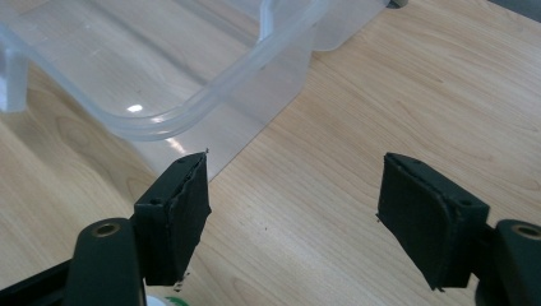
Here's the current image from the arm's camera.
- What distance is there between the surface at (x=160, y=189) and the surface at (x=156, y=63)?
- distance from the surface at (x=160, y=189) to the surface at (x=156, y=63) is roughly 25.2 cm
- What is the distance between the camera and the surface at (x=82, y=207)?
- Relative to the camera, the surface at (x=82, y=207) sits at a depth of 21.3 cm.
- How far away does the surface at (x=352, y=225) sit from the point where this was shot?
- The surface at (x=352, y=225) sits 21.6 cm from the camera.
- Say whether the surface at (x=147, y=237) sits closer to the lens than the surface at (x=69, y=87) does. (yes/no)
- yes
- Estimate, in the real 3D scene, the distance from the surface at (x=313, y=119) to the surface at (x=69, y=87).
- Going straight from the surface at (x=313, y=119) to the surface at (x=69, y=87) covers 18.8 cm.
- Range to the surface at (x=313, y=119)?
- The picture puts the surface at (x=313, y=119) at a depth of 26.3 cm.
